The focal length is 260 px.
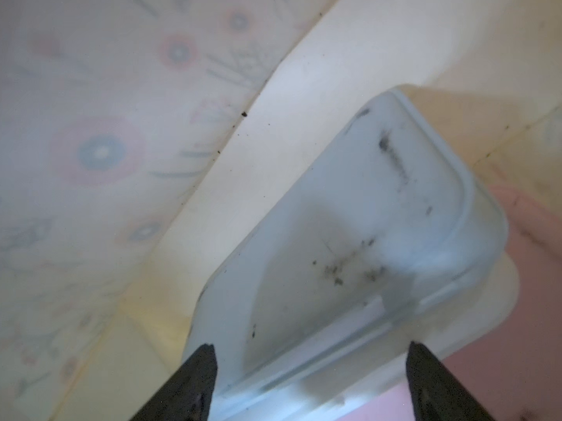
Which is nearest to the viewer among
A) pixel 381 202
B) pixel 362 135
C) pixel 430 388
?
pixel 430 388

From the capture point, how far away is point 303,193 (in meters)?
0.163

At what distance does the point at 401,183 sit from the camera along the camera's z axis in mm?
108

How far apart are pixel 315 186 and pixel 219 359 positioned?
11.1cm

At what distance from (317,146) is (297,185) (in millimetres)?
28

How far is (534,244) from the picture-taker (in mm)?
140

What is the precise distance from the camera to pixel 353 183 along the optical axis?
0.130 meters

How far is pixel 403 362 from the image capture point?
10.9 centimetres

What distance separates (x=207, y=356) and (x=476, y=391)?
134mm

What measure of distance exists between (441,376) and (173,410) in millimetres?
74

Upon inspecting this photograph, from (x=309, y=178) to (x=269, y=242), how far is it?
4.7 centimetres

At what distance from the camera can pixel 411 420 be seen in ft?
0.417

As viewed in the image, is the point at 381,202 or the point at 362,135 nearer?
the point at 381,202

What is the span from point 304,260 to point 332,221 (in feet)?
0.081

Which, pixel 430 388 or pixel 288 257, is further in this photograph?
pixel 288 257

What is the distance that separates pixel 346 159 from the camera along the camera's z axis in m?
0.142

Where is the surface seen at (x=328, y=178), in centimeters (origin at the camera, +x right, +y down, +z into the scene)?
(2.8, -1.7, 14.9)

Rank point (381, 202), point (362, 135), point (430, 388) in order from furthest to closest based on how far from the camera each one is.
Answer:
point (362, 135) > point (381, 202) > point (430, 388)

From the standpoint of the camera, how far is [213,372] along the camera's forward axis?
3.86 inches

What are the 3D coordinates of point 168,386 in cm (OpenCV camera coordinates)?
(-3.0, 4.5, 7.6)

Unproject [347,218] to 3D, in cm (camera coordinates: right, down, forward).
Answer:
(3.3, 0.3, 12.6)

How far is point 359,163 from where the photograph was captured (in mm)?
132
